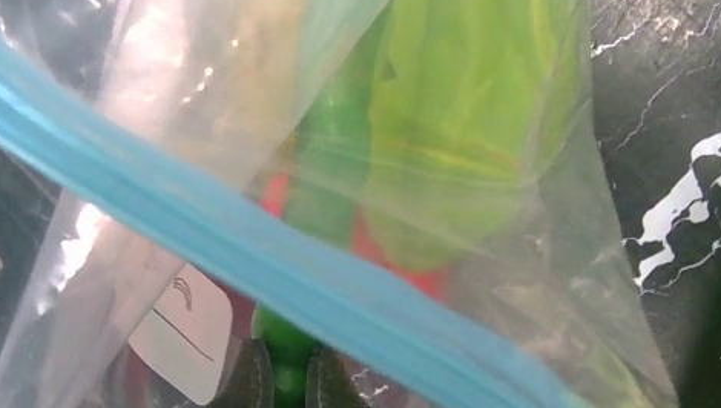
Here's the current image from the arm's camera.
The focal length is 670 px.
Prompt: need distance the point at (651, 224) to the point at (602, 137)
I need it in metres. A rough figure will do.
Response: Approximately 0.04 m.

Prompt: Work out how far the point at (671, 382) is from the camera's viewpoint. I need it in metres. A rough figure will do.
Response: Approximately 0.27 m.

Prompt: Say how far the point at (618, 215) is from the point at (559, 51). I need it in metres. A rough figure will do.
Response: Approximately 0.07 m.

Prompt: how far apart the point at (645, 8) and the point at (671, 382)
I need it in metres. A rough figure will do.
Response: Approximately 0.14 m.

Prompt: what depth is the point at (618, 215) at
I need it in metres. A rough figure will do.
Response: Approximately 0.27 m.

